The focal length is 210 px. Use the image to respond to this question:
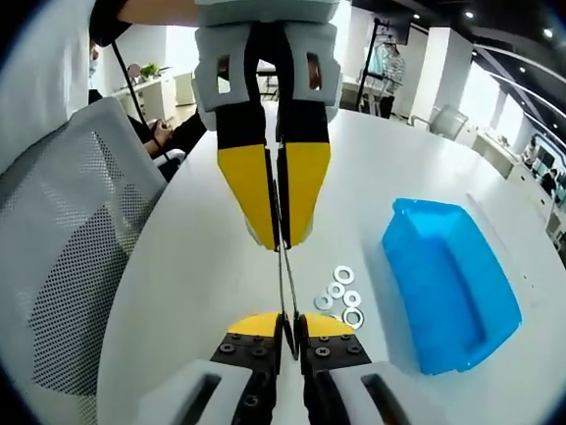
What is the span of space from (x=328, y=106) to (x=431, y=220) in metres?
0.19

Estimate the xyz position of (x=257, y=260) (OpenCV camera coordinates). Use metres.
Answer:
(-0.023, 0.043, 0.183)

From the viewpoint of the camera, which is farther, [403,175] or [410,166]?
[410,166]

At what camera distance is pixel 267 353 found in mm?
65

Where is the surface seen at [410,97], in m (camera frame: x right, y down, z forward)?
(2.610, -2.439, 3.235)

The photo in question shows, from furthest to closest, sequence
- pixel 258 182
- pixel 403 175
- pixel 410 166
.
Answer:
pixel 410 166, pixel 403 175, pixel 258 182

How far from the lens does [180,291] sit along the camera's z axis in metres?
0.15

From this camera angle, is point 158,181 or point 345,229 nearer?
point 345,229

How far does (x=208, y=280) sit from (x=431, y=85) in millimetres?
4519

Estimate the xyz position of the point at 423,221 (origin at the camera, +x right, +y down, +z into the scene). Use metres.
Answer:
(0.158, 0.009, 0.196)

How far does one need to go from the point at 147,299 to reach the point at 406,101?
480.5 cm

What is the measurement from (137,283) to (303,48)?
220 mm

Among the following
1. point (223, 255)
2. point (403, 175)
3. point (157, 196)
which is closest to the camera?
point (223, 255)

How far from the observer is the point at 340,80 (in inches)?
3.66

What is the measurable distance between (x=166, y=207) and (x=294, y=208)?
199 mm

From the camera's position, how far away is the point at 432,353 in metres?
0.10

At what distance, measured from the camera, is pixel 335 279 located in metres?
0.17

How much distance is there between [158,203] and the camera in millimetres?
229

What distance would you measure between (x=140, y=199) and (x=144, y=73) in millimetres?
3750

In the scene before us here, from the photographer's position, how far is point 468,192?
1.075 ft

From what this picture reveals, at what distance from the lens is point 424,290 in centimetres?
12.9

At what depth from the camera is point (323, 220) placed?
22.9 cm

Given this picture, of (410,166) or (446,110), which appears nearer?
(410,166)
